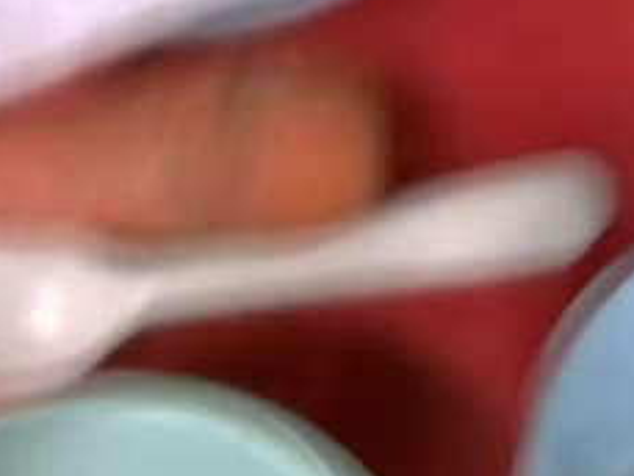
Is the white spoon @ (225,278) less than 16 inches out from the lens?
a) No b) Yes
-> b
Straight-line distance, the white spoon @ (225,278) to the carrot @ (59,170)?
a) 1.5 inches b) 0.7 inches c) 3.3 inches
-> a
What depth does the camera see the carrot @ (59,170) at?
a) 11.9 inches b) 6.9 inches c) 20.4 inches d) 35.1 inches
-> b
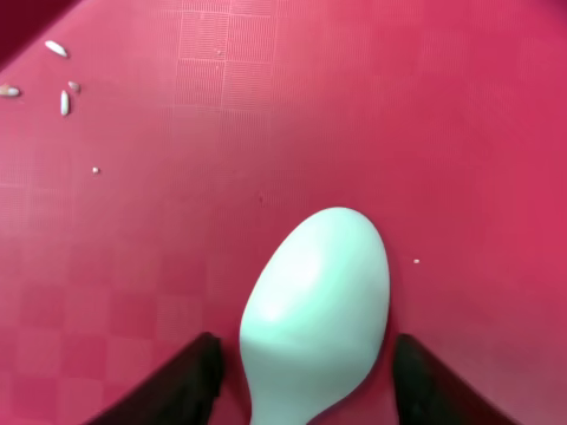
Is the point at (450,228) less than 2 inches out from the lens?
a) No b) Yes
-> a
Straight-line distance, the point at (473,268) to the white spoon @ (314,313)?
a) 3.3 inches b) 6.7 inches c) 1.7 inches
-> c
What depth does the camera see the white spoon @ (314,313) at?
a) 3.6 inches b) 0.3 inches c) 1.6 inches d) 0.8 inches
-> a
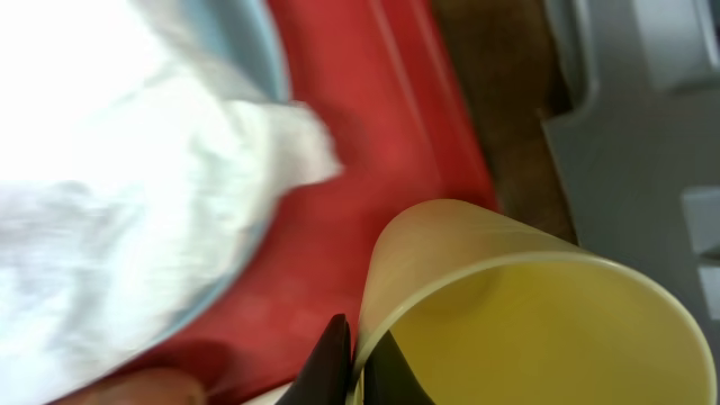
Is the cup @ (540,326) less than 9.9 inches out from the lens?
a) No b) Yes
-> b
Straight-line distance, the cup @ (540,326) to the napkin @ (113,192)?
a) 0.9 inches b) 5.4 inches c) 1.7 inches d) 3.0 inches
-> b
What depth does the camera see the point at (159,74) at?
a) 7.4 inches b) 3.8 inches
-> b
